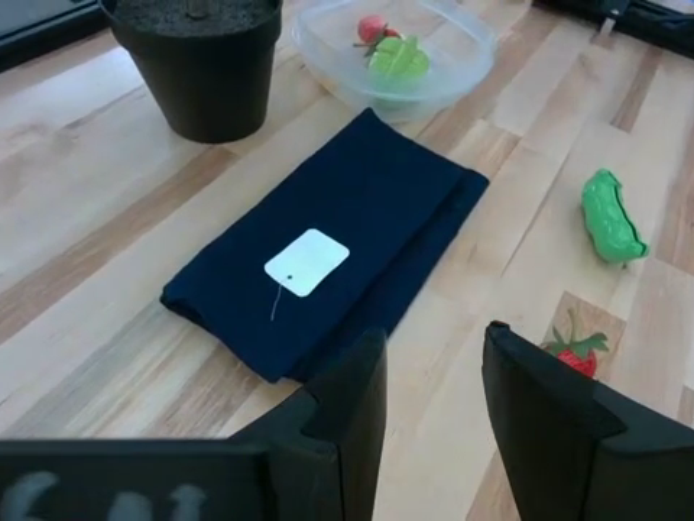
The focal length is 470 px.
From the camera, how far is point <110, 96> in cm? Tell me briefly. The depth is 41.9 centimetres.
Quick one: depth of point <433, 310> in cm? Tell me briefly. The depth is 30.4 centimetres.
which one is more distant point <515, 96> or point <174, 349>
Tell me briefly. Point <515, 96>.
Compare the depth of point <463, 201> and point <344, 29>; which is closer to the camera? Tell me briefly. Point <463, 201> sits closer.
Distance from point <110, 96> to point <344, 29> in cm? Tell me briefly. Approximately 23.9 centimetres.
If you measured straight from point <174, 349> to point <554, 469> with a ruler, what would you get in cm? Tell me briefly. Around 25.1 centimetres, point to point.
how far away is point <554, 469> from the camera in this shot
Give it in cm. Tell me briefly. Roughly 6.7 centimetres.
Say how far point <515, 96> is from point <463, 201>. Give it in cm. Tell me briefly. Around 17.9 centimetres.
